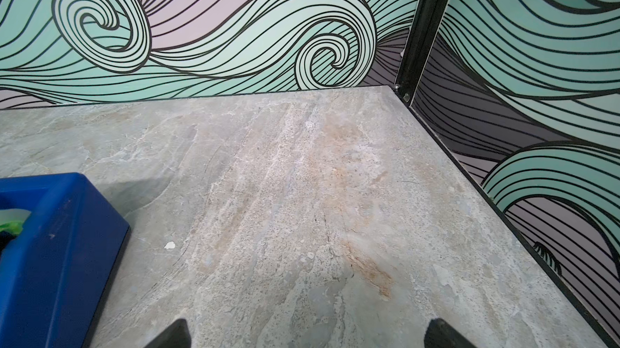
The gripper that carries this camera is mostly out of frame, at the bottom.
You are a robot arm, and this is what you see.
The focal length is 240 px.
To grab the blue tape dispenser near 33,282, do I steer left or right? left
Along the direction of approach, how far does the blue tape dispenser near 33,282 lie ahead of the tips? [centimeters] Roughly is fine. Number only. 3
